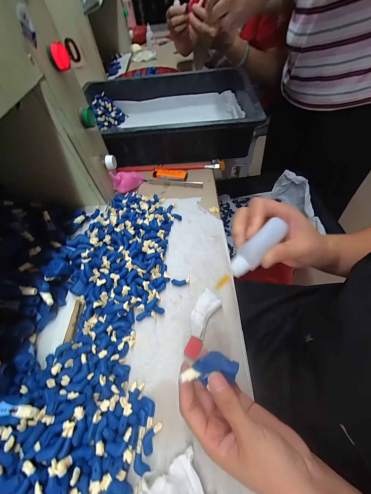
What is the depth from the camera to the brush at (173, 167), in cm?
46.4
